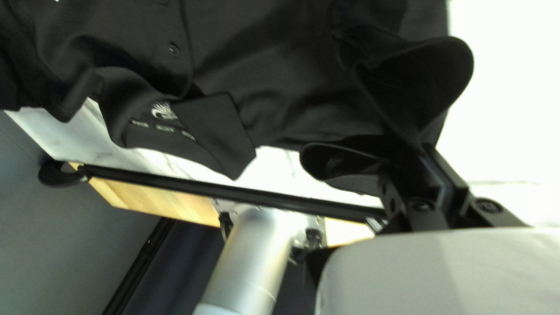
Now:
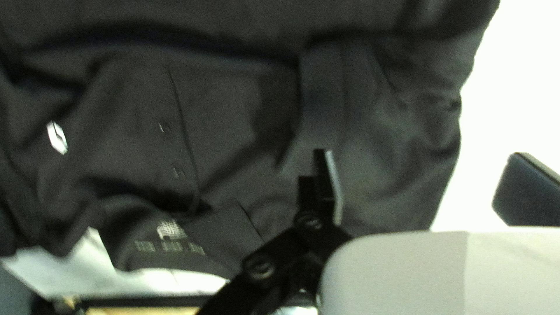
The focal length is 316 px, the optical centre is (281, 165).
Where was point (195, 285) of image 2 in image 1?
[186, 171]
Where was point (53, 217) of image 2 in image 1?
[54, 77]
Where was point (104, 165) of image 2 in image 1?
[101, 29]
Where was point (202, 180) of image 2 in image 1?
[196, 62]
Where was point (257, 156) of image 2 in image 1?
[253, 44]
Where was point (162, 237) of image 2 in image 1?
[155, 114]
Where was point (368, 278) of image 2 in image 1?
on the gripper
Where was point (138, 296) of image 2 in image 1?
[135, 172]
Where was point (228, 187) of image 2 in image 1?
[221, 73]
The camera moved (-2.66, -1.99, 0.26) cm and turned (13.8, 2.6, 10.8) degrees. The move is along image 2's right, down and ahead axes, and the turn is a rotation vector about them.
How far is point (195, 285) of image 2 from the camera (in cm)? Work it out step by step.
In image 1: (186, 171)
Lens distortion: small
Corrected for the turn = (186, 171) rotated by (-13.8, -2.6, -10.8) degrees = (176, 270)
Shift in x = 176 - 195 = -19 px
Pixels from centre = 176 - 281 = -105 px
Depth = (focal length · move right - pixels from centre · move ahead) / shift = (316 · (-2.66) - (-105) · 0.26) / (-19) = (-840.56 - (-27.3)) / (-19) = -813.26 / (-19) = 42.8 cm
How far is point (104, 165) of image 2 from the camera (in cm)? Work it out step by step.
In image 1: (101, 29)
Lens distortion: small
Corrected for the turn = (101, 29) rotated by (-13.8, -2.6, -10.8) degrees = (78, 145)
Shift in x = 78 - 104 = -26 px
Pixels from centre = 78 - 281 = -203 px
Depth = (focal length · move right - pixels from centre · move ahead) / shift = (316 · (-2.66) - (-203) · 0.26) / (-26) = (-840.56 - (-52.78)) / (-26) = -787.78 / (-26) = 30.3 cm
